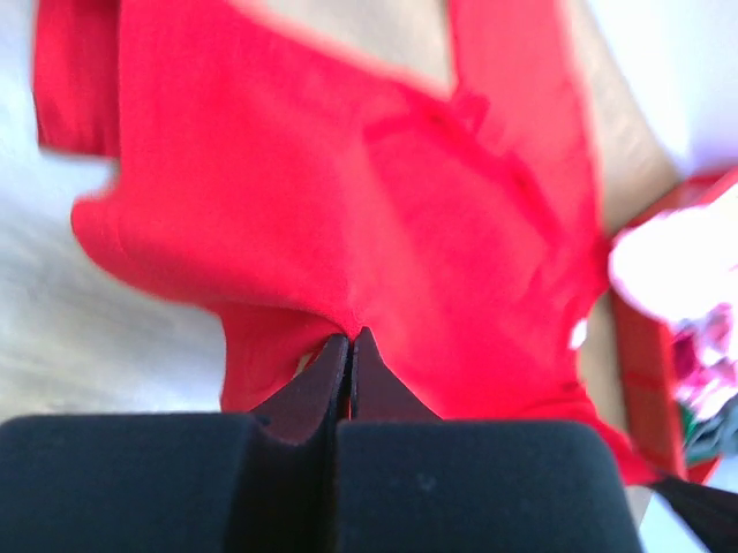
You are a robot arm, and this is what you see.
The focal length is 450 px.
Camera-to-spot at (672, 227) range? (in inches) Roughly 19.2 inches
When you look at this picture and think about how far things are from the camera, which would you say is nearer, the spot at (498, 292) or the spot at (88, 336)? The spot at (88, 336)
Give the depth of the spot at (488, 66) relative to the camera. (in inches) Roughly 16.3 inches
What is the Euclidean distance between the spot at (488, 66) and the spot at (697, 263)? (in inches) Roughly 12.3 inches
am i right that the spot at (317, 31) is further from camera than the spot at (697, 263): No
